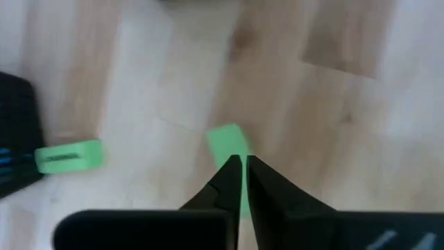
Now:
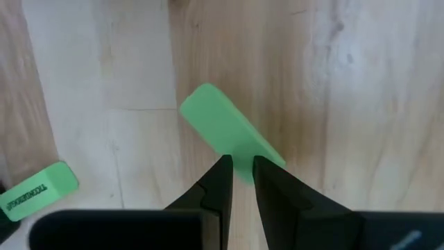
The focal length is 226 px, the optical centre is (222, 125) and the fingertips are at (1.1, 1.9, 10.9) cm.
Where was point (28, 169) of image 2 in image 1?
[70, 136]
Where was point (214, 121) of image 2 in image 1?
[228, 153]
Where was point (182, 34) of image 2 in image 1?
[228, 80]
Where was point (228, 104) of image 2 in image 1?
[244, 144]
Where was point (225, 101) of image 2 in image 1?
[242, 140]
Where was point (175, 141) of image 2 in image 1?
[193, 156]
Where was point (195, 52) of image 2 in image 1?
[232, 95]
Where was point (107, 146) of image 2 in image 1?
[140, 142]
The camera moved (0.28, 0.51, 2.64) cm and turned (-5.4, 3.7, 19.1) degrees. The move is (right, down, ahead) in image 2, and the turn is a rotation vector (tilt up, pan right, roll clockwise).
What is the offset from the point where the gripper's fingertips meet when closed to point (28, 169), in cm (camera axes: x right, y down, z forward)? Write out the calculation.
In image 1: (70, 136)
Lens distortion: small
Without the rotation = (70, 136) rotated by (5.4, -3.7, -19.1) degrees = (59, 168)
Parallax in x = 59 - 28 = 31 px
Pixels from centre = 59 - 222 = -163 px
Depth = (focal length × move right - pixels from centre × move ahead) / parallax = (226 × 0.28 - (-163) × 2.64) / 31 = (63.28 - (-430.32)) / 31 = 493.6 / 31 = 15.9 cm
Right of the camera ≈ -13.8 cm
Down from the camera ≈ 3.1 cm
From the fingertips = (right, down, depth) - fingertips = (-13.8, 3.1, 15.9) - (1.1, 1.9, 10.9) = (-14.9, 1.2, 5.0) cm
Between the fingers? no
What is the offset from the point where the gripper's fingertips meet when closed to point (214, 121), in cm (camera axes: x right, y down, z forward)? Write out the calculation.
In image 1: (228, 153)
Lens distortion: small, but the parallax is too slight for a reliable depth
Depth by eye ≈ 11.0 cm
Right of the camera = (x - centre x) × depth / focal length = (214 - 222) × 11.0 / 226 = -0.4 cm
Down from the camera = (y - centre y) × depth / focal length = (121 - 125) × 11.0 / 226 = -0.2 cm
From the fingertips = (right, down, depth) - fingertips = (-0.4, -0.2, 11.0) - (1.1, 1.9, 10.9) = (-1.5, -2.1, 0.1) cm
Between the fingers? no
